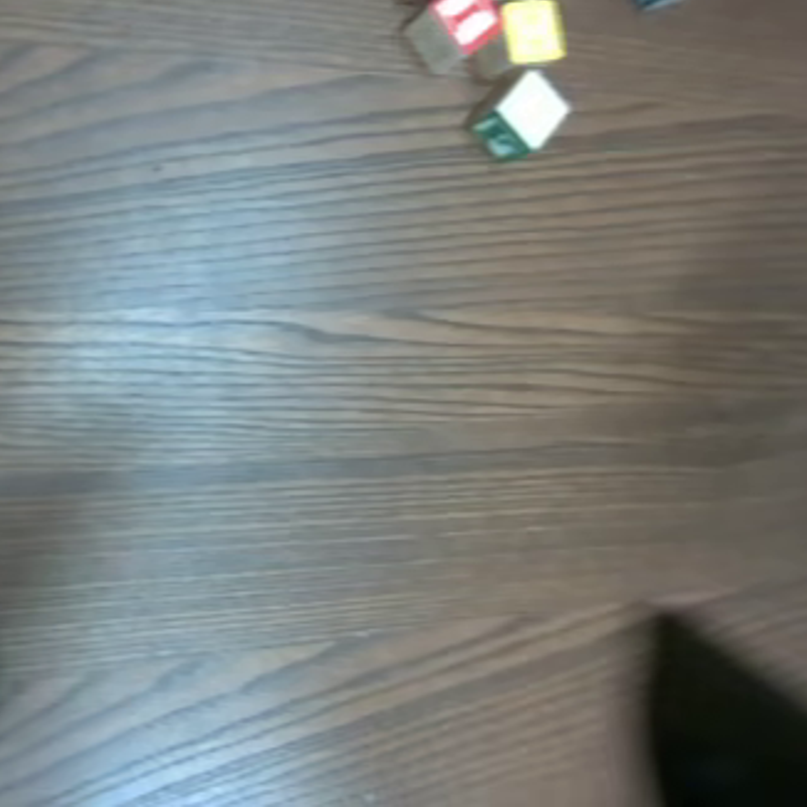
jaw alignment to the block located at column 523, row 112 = 0.114 m right; 0.009 m up
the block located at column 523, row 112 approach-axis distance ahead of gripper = 0.340 m
